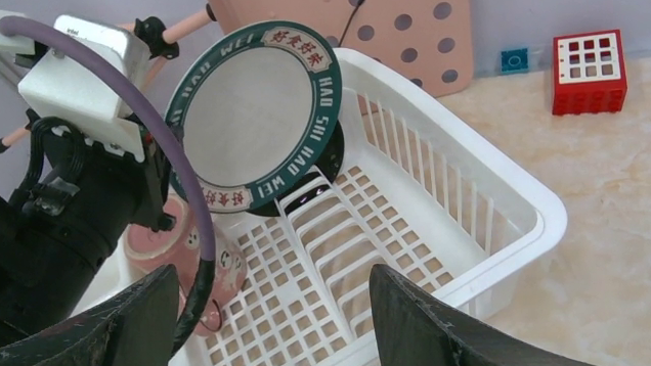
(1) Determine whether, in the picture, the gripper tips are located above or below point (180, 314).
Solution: Above.
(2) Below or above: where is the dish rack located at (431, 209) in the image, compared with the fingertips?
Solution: Above.
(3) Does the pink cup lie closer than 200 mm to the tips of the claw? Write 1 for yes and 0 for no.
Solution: 0
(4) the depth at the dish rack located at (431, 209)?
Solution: 458 mm.
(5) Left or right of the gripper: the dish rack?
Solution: Right.
